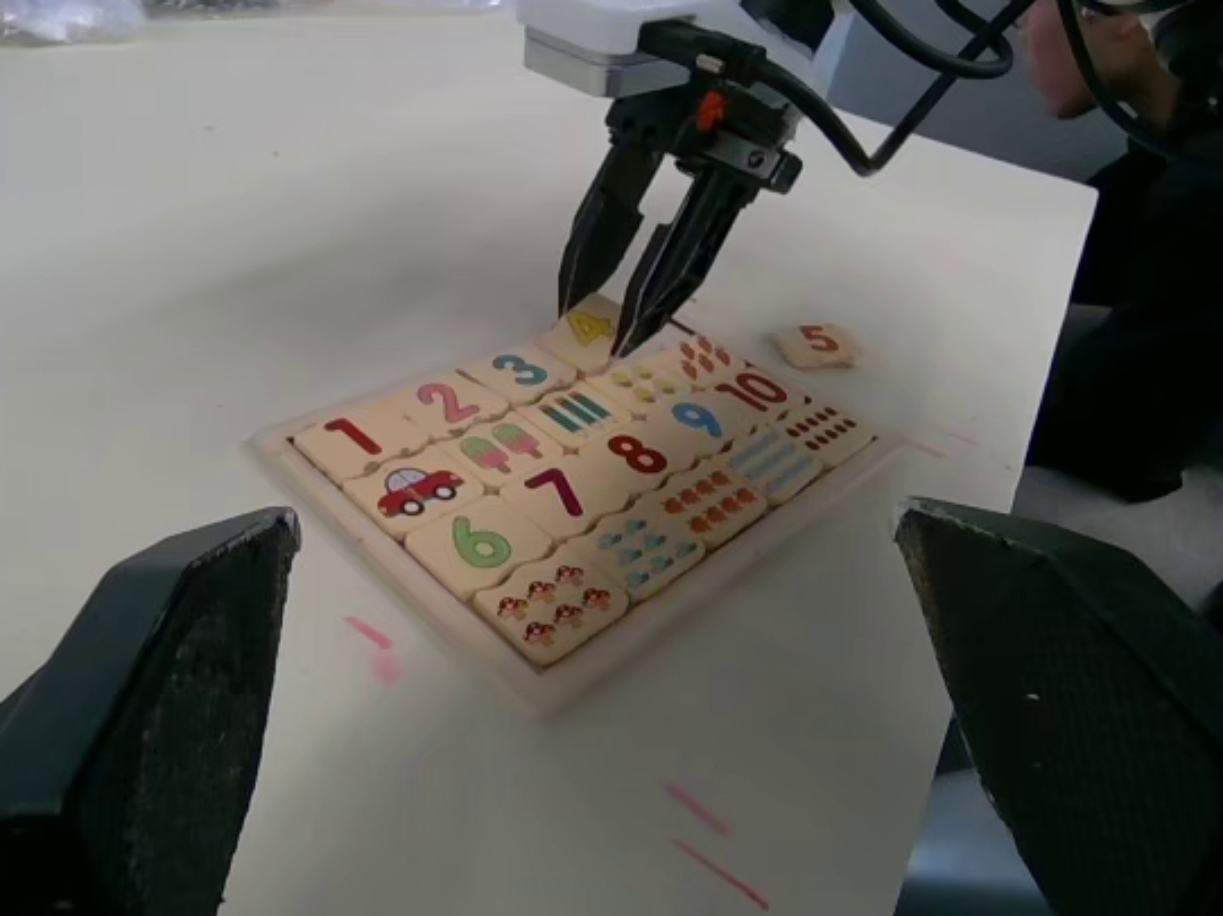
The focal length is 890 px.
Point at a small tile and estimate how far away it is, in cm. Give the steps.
Location: (557, 600)
Edges: (526, 565), (580, 644)
Span in pixels = √((580 − 526)² + (644 − 565)²) = 96 px
Physical span ≈ 2.7 cm
Distance = focal length × physical span / span in pixels = 890 × 2.7 / 96 = 25.0 cm
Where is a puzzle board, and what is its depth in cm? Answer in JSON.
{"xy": [552, 496], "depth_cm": 27.1}
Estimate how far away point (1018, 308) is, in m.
0.466
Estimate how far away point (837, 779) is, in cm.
21.0
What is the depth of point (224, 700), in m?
0.079
